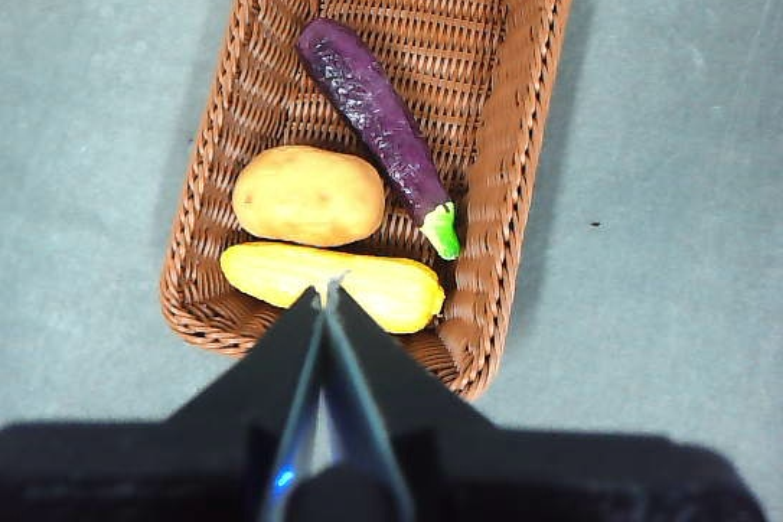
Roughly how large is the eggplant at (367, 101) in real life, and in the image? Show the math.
Actual size ≈ 15.1 cm
Opposite edges: (311, 21), (453, 223)
Apparent size = √((453 - 311)² + (223 - 21)²) = 247 px
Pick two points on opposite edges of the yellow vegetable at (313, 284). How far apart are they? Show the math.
Actual size ≈ 13.0 cm
Opposite edges: (226, 274), (443, 301)
Apparent size = √((443 - 226)² + (301 - 274)²) = 219 px
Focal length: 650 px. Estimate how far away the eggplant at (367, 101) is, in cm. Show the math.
Depth = focal length · actual size / apparent size = 650 · 15.1 / 247 = 39.7 cm
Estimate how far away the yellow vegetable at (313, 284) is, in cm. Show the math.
Depth = focal length · actual size / apparent size = 650 · 13.0 / 219 = 38.6 cm
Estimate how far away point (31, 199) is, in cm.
47.3
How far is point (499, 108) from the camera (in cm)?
39.4
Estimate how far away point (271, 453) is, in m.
0.072
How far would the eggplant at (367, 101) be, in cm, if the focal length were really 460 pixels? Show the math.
Depth = focal length · actual size / apparent size = 460 · 15.1 / 247 = 28.1 cm
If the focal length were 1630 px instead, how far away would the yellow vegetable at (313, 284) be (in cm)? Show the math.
Depth = focal length · actual size / apparent size = 1630 · 13.0 / 219 = 96.8 cm
